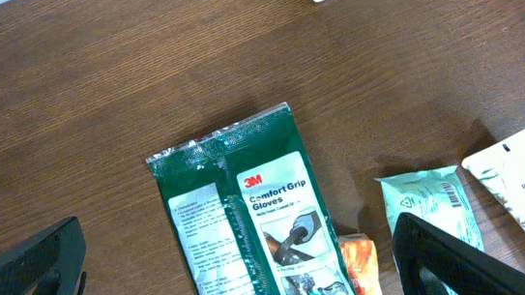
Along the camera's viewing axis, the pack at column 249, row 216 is 10.7 inches out.
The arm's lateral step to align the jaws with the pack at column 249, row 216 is 0.3 inches right.
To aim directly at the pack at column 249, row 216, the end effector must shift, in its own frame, down.
